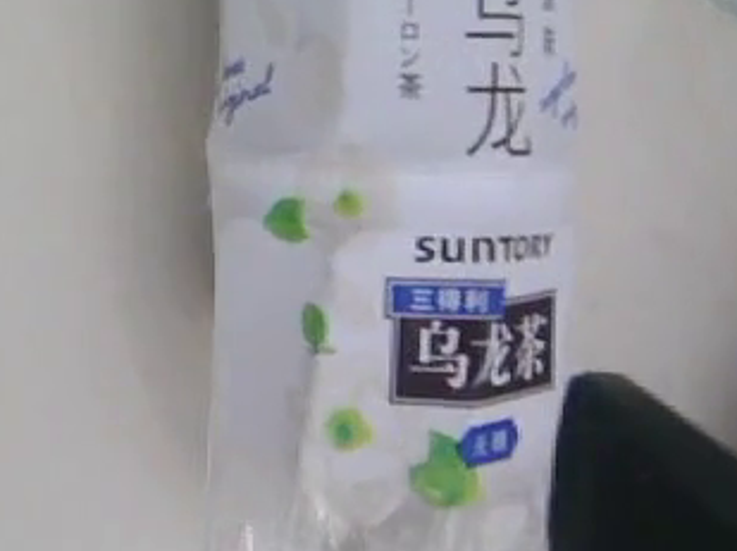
Need depth of the spot at (x=571, y=158) from the camera. -> 19.8 centimeters.
Need depth of the spot at (x=265, y=268) from the camera. -> 18.8 centimeters.
Need depth of the spot at (x=487, y=232) from the camera. -> 18.3 centimeters.
Need depth of the spot at (x=165, y=294) from the camera. -> 24.2 centimeters.
